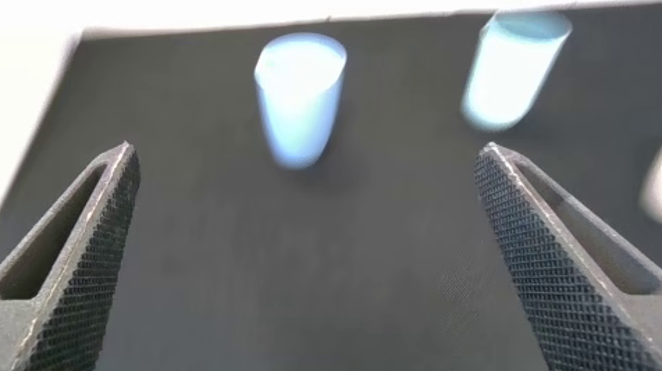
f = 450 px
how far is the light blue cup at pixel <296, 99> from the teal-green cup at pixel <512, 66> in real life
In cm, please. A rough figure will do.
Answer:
22 cm
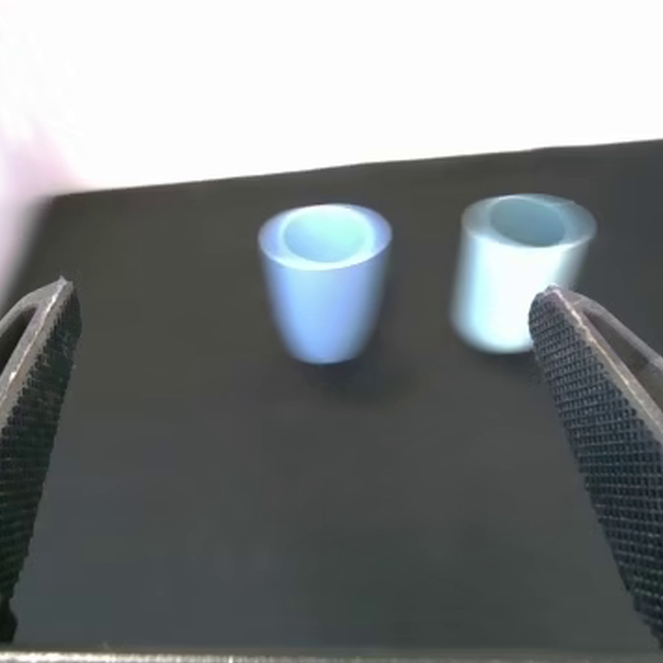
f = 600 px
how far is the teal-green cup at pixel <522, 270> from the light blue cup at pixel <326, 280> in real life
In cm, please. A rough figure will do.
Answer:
13 cm
